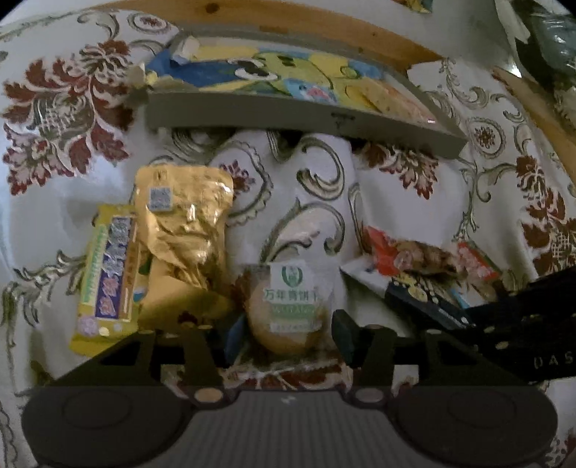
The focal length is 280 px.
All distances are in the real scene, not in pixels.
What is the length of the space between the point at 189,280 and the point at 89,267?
0.070m

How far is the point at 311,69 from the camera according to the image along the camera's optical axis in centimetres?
36.1

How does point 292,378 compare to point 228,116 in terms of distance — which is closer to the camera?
point 292,378

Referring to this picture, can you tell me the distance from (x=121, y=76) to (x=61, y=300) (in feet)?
0.697

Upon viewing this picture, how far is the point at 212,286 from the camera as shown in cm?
15.1

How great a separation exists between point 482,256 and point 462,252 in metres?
0.025

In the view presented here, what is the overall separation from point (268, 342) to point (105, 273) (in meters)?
0.107

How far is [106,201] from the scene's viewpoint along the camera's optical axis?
178 mm

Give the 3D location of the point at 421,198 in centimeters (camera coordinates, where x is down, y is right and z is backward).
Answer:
(-3.7, 13.2, -24.8)

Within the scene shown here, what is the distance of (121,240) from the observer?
154mm

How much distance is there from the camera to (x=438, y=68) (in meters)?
0.363

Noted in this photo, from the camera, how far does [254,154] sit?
0.751 feet

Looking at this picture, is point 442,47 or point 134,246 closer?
point 134,246

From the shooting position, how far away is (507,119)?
27.8 cm

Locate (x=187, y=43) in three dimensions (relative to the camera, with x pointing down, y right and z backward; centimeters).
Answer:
(-27.8, -14.5, -30.6)

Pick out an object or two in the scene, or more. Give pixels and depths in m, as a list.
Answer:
- blue label (106, 274): 0.139 m
- floral tablecloth (66, 200): 0.151 m

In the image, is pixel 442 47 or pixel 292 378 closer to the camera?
pixel 292 378

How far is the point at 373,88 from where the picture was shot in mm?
309
